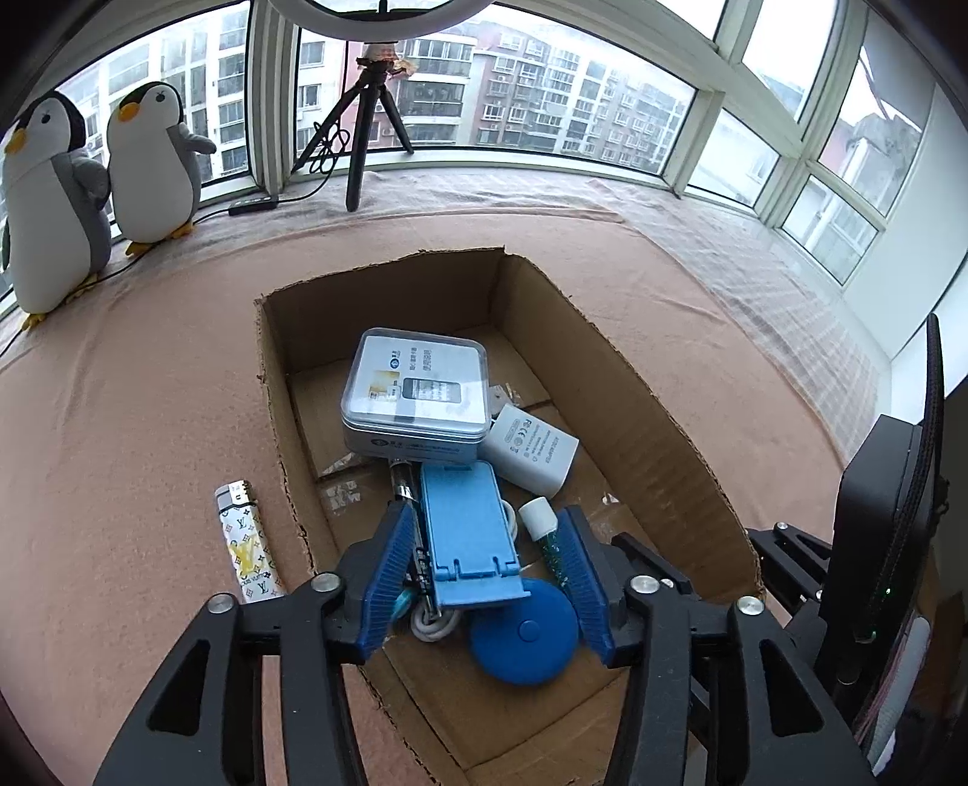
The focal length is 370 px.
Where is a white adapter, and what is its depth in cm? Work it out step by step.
Location: (529, 447)
Endpoints: (512, 482), (544, 422)
Size in pixels = √((544 − 512)² + (482 − 422)²) = 68 px
Physical size ≈ 3.7 cm
Distance from the camera = focal length × physical size ÷ size in pixels = 370 × 3.7 ÷ 68 = 20.1 cm
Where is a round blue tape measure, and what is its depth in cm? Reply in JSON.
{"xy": [523, 634], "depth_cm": 13.9}
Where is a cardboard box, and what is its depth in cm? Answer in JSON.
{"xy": [636, 387], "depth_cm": 18.9}
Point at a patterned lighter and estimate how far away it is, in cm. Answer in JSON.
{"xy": [244, 544], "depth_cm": 14.7}
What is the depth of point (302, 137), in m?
0.379
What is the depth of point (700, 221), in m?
0.661
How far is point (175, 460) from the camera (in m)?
0.168
